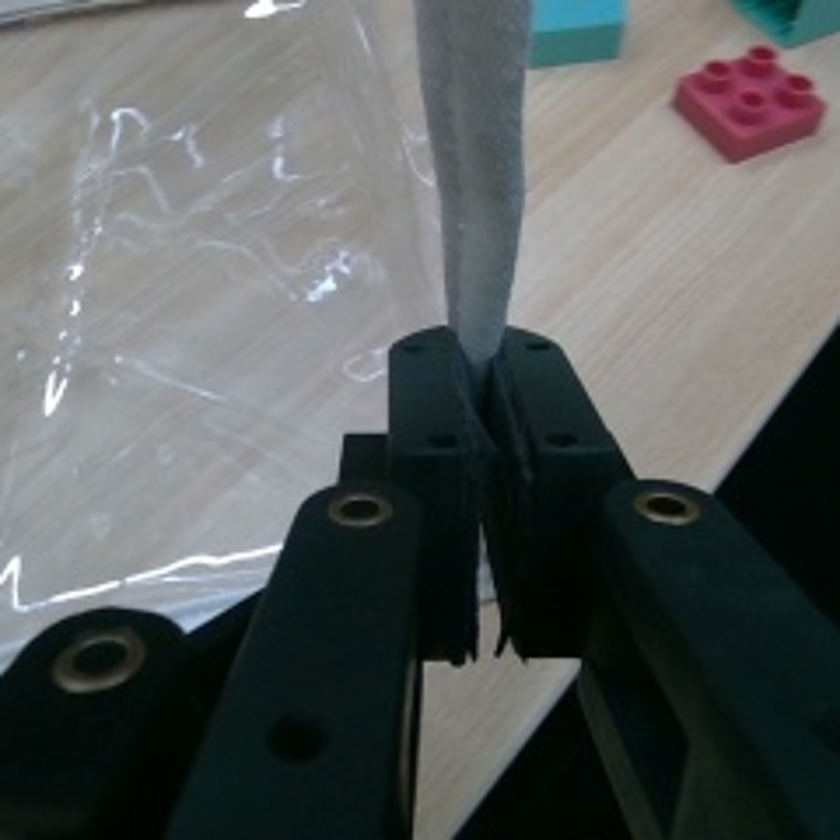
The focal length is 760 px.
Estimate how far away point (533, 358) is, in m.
0.104
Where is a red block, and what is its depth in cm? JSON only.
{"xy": [750, 103], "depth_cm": 22.5}
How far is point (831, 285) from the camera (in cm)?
19.8
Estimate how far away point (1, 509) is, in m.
0.171
